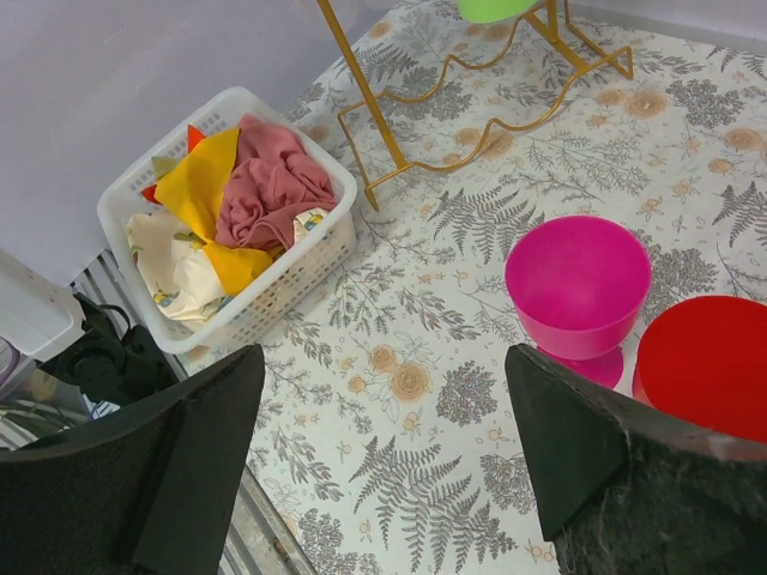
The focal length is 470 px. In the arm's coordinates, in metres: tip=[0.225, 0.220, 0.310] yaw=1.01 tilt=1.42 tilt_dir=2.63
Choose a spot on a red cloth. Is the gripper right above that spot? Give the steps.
Red cloth: pixel (278, 182)
Where the gripper would land: (515, 488)
Gap right in the picture ≈ -0.196 m
Gap up in the picture ≈ 0.309 m
Picture right, in the arm's axes = (cos(yaw), sin(yaw)) = (cos(1.01), sin(1.01)) = (0.532, 0.847)
Picture up, in the arm's axes = (-sin(yaw), cos(yaw)) = (-0.847, 0.532)
Move = gap right × picture right + gap up × picture up = -0.196 × (0.532, 0.847) + 0.309 × (-0.847, 0.532) = (-0.366, -0.002) m
Target = tip + move = (0.225, 0.220) + (-0.366, -0.002) = (-0.141, 0.218) m
Distance to move = √((-0.366)² + (-0.002)²) = 0.366 m
Lined up (within 0.02 m)? 0.366 ≥ 0.02, so no
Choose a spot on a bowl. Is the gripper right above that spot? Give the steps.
Bowl: pixel (579, 272)
Where the gripper would land: (515, 488)
Gap right in the picture ≈ 0.080 m
Gap up in the picture ≈ 0.132 m
Picture right, in the arm's axes = (cos(yaw), sin(yaw)) = (cos(1.01), sin(1.01)) = (0.532, 0.847)
Picture up, in the arm's axes = (-sin(yaw), cos(yaw)) = (-0.847, 0.532)
Move = gap right × picture right + gap up × picture up = 0.080 × (0.532, 0.847) + 0.132 × (-0.847, 0.532) = (-0.069, 0.138) m
Target = tip + move = (0.225, 0.220) + (-0.069, 0.138) = (0.156, 0.358) m
Distance to move = √((-0.069)² + 0.138²) = 0.154 m
Lined up (within 0.02 m)? 0.154 ≥ 0.02, so no
